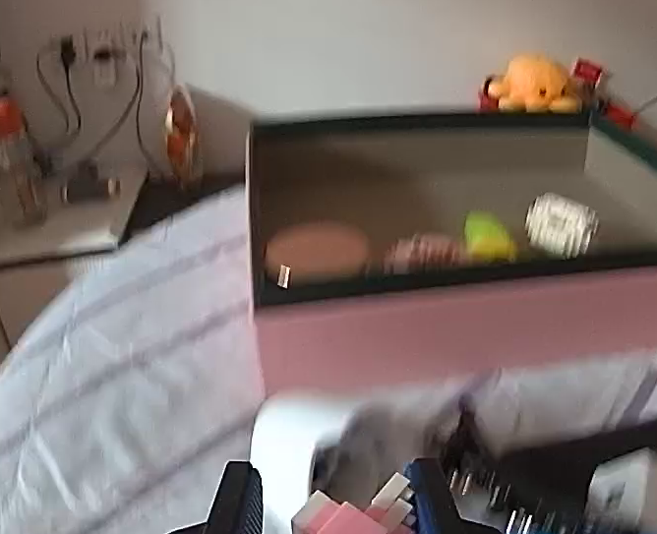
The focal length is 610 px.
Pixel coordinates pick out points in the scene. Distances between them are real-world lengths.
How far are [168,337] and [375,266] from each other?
12.3 centimetres

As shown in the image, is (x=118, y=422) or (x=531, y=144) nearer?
(x=118, y=422)

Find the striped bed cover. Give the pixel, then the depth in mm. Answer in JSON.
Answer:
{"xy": [104, 402], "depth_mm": 253}

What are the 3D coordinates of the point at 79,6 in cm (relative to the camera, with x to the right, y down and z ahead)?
(-54.8, -59.0, 118.1)

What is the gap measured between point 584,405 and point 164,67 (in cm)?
124.2

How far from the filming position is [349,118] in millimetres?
440

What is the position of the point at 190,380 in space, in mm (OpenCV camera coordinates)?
(-63, 51, 267)

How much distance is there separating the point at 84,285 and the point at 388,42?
3.747ft

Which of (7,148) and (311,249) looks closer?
(311,249)

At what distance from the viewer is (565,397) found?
25.0 centimetres

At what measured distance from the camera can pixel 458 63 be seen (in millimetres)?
1363

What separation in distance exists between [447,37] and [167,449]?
4.284 feet

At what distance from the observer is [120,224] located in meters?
1.102

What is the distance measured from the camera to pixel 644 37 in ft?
4.502

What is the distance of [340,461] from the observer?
0.180m

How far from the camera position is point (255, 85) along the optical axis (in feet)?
4.367

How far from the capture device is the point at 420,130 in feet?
1.476

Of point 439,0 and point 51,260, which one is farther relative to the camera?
point 439,0
